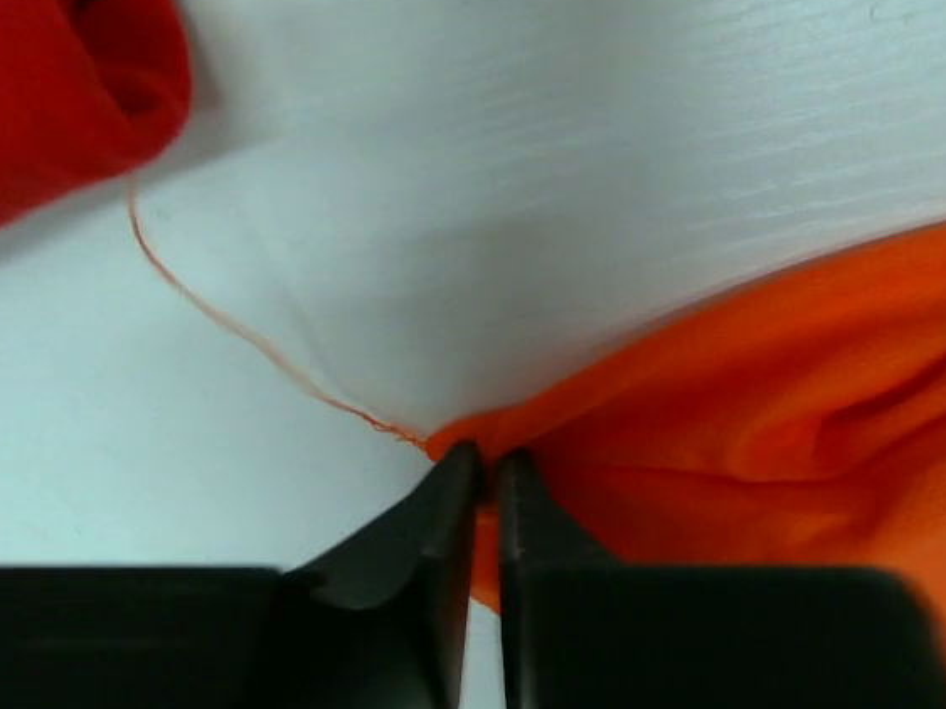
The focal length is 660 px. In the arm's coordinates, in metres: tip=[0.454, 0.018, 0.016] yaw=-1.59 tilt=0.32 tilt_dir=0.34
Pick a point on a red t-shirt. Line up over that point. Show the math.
Red t-shirt: pixel (71, 76)
Spot straight below the gripper: (488, 459)
Error right in the image ≈ -0.045 m
Error up in the image ≈ 0.083 m
Image right, in the arm's axes = (cos(yaw), sin(yaw)) = (cos(-1.59), sin(-1.59)) = (-0.019, -1.000)
Image up, in the arm's axes = (-sin(yaw), cos(yaw)) = (1.000, -0.019)
Move = error right × image right + error up × image up = -0.045 × (-0.019, -1.000) + 0.083 × (1.000, -0.019) = (0.084, 0.043) m
Goal = tip + move = (0.454, 0.018) + (0.084, 0.043) = (0.538, 0.061) m
Length of the move = √(0.084² + 0.043²) = 0.094 m
Already lined up (within 0.02 m)? 0.094 ≥ 0.02, so no
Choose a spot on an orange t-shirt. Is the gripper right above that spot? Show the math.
Orange t-shirt: pixel (795, 430)
Spot straight below the gripper: (488, 459)
Error right in the image ≈ 0.062 m
Error up in the image ≈ 0.019 m
Image right, in the arm's axes = (cos(yaw), sin(yaw)) = (cos(-1.59), sin(-1.59)) = (-0.019, -1.000)
Image up, in the arm's axes = (-sin(yaw), cos(yaw)) = (1.000, -0.019)
Move = error right × image right + error up × image up = 0.062 × (-0.019, -1.000) + 0.019 × (1.000, -0.019) = (0.018, -0.062) m
Goal = tip + move = (0.454, 0.018) + (0.018, -0.062) = (0.472, -0.044) m
Length of the move = √(0.018² + (-0.062)²) = 0.065 m
Lined up (within 0.02 m)? 0.065 ≥ 0.02, so no
